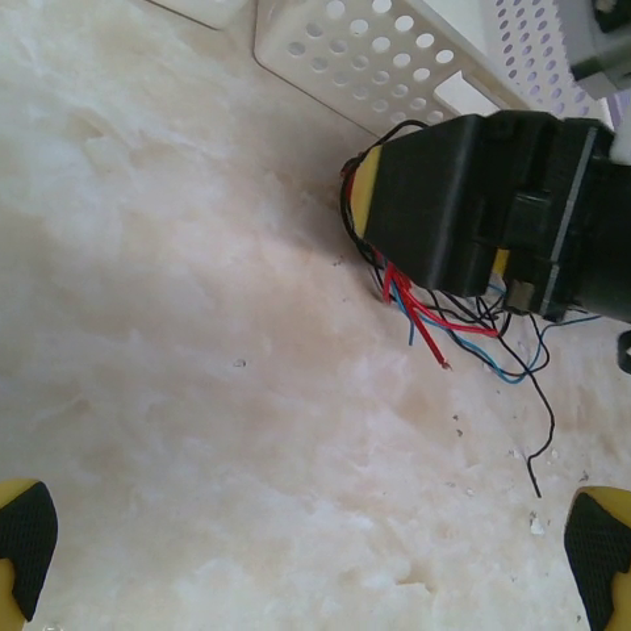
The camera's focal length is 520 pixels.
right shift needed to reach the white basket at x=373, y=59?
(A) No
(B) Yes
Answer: (B) Yes
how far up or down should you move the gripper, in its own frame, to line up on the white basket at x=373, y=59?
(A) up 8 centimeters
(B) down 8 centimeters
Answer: (A) up 8 centimeters
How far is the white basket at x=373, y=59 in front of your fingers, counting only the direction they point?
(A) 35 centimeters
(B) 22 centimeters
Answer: (B) 22 centimeters
